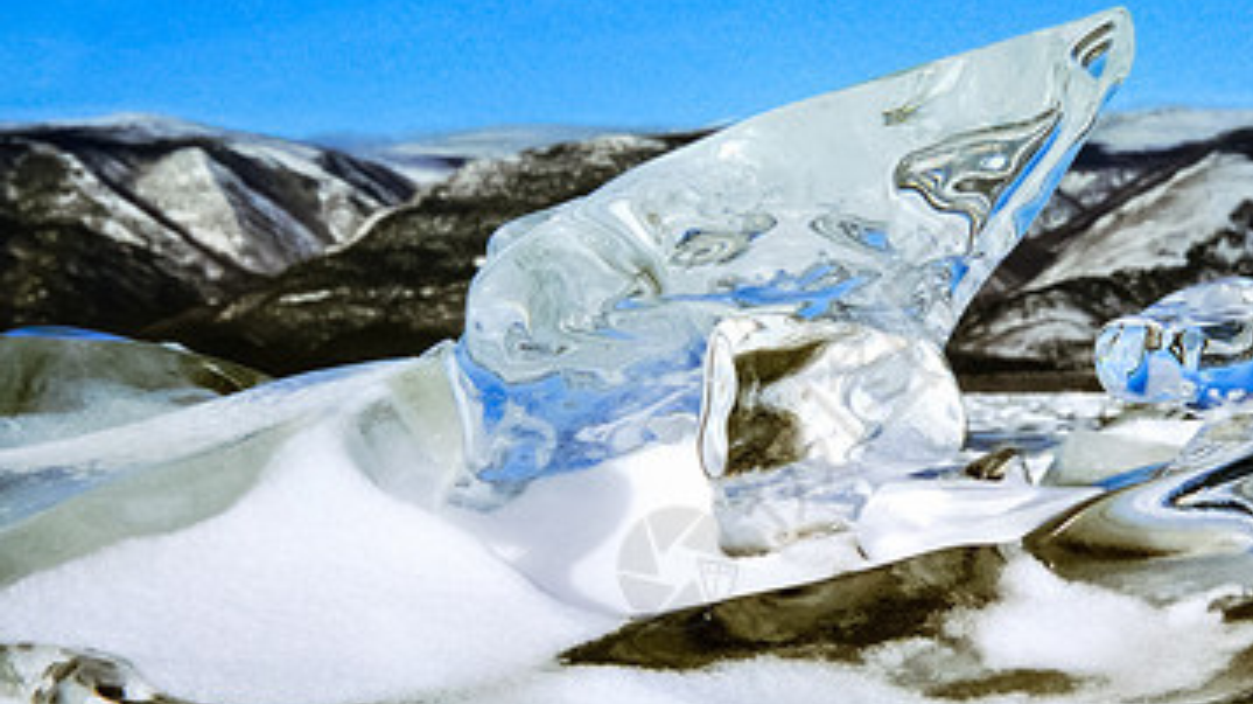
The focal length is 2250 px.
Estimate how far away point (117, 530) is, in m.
1.94
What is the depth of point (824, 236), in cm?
202.4
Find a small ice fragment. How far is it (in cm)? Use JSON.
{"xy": [1226, 502], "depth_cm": 190.3}
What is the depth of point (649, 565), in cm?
205.5
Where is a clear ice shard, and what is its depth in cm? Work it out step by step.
Pixel: (771, 246)
Opposite edges: (463, 401), (1128, 64)
Apparent size = √((1128 - 463)² + (401 - 64)²) = 746 px
Actual size ≈ 66.7 cm
Depth = focal length · actual size / apparent size = 2250 · 66.7 / 746 = 201.2 cm
